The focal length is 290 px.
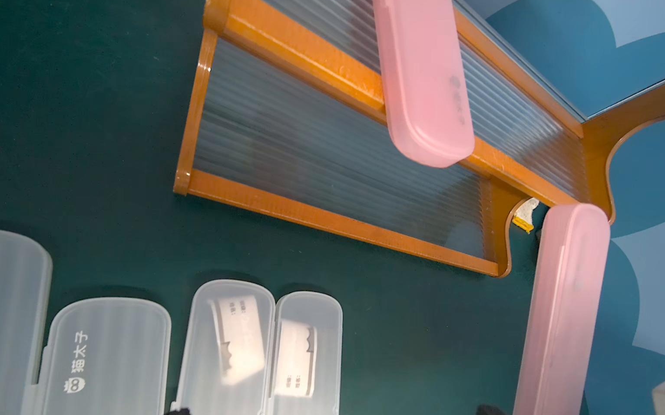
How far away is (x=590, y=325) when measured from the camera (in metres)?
0.20

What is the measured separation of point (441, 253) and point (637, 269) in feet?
1.60

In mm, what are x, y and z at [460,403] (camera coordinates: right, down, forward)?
(176, 253, 372)

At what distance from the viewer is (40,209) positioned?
21.9cm

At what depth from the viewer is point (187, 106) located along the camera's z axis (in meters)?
0.29

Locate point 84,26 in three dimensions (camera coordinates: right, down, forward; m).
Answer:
(-0.211, -0.142, 0.269)

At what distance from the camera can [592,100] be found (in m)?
0.59

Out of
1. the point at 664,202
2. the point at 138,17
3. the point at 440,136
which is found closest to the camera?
the point at 440,136

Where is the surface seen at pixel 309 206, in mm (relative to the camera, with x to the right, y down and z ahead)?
(-24, 1, 315)

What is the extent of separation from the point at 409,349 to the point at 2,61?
1.487 feet

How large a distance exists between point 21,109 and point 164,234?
0.422ft

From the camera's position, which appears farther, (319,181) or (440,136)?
(319,181)

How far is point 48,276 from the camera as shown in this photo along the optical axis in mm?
205

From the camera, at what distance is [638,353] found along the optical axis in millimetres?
526

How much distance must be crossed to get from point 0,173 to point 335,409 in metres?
0.33

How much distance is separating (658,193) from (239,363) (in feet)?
2.64

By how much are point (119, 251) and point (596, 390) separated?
0.84 m

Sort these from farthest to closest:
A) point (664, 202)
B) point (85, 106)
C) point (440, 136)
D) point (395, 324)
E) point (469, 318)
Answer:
point (664, 202) → point (469, 318) → point (395, 324) → point (85, 106) → point (440, 136)

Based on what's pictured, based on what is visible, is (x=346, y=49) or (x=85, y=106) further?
(x=85, y=106)

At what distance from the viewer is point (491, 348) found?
1.419 ft

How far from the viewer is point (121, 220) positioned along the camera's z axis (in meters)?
0.24

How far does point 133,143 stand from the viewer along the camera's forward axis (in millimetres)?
262

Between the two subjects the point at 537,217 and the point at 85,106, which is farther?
the point at 537,217
